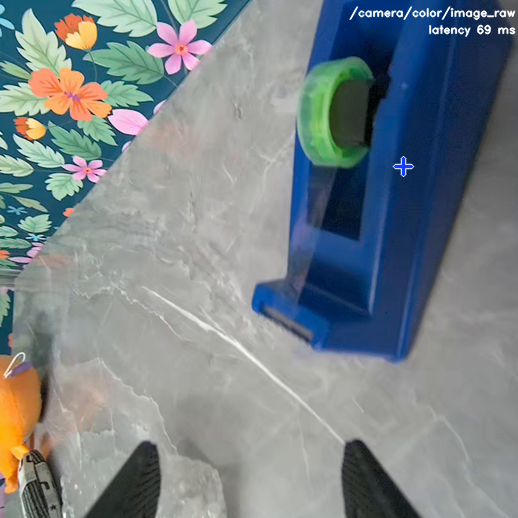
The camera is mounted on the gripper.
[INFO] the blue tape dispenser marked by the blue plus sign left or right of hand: right
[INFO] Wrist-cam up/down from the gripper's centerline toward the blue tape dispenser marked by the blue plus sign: up
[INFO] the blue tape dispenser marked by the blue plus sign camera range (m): 0.13
